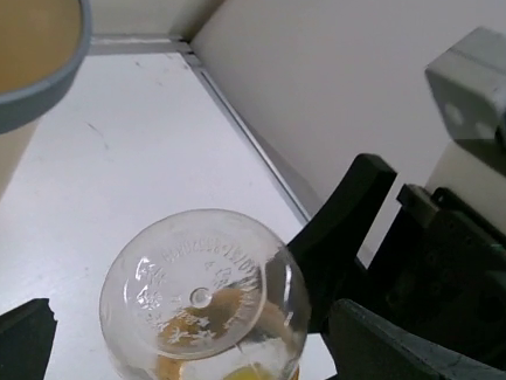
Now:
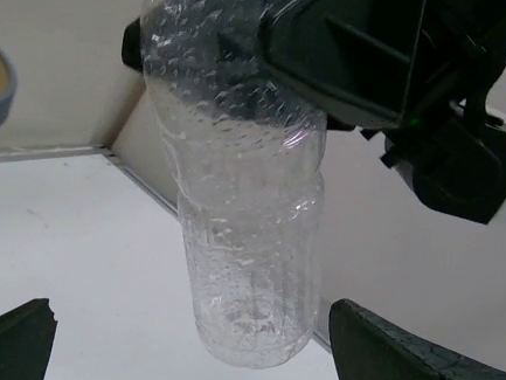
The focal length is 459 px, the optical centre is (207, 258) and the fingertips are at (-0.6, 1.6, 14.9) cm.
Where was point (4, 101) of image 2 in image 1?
[69, 73]
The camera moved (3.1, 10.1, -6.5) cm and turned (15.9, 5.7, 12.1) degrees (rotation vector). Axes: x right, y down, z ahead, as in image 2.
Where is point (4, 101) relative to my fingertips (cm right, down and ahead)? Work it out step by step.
Match in image 1: (69, 73)
Lens distortion: small
Without the rotation = (69, 73) rotated by (-15.9, -5.7, -12.1) degrees = (6, 241)
Parallax in y = 241 - 101 = 140 px
Pixels from centre = 241 - 258 = -17 px
Depth = (focal length × move down - pixels from centre × move ahead) / parallax = (459 × 10.1 - (-17) × (-6.5)) / 140 = (4635.9 - 110.5) / 140 = 4525.4 / 140 = 32.3 cm
Right of the camera ≈ -14.5 cm
Down from the camera ≈ -11.2 cm
Offset = (right, down, depth) - fingertips = (-14.5, -11.2, 32.3) - (-0.6, 1.6, 14.9) = (-13.9, -12.8, 17.4) cm
Between the fingers? no
